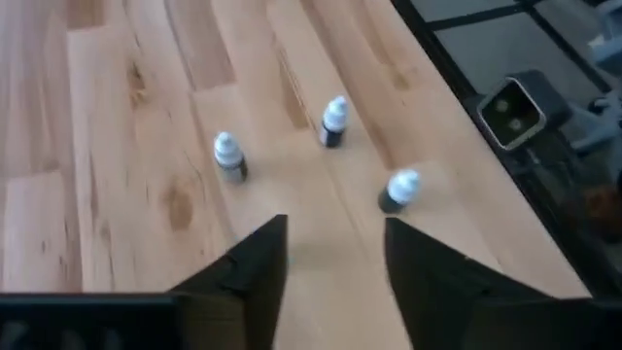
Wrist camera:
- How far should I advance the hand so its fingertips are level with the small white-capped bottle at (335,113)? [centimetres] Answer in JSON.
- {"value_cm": 12.3}
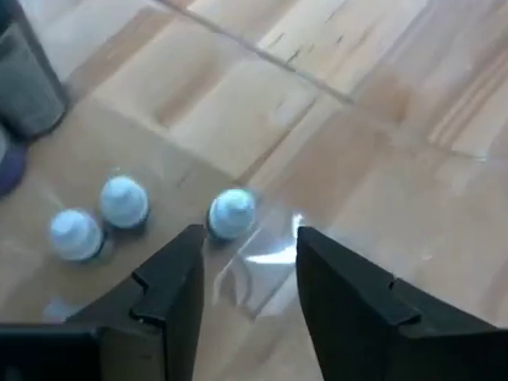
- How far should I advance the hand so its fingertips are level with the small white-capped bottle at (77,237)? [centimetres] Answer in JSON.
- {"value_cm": 2.5}
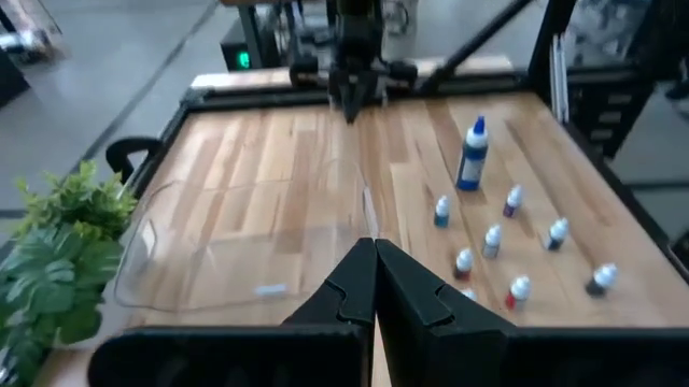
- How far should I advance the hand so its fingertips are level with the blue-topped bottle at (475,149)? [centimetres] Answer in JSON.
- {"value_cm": 36.9}
